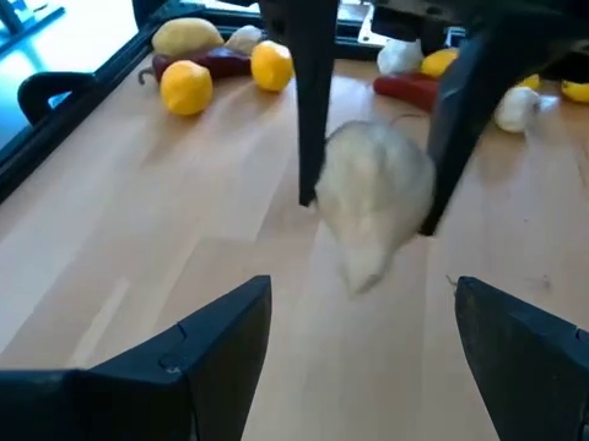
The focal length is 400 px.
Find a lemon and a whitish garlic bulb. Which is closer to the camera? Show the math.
Lemon: at (187, 83), depth ≈ 41.9 cm
Whitish garlic bulb: at (374, 185), depth ≈ 12.3 cm
Comparison: 12.3 < 41.9
Closer: whitish garlic bulb
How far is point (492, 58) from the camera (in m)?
0.13
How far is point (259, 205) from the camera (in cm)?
35.6
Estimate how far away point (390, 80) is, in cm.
45.3
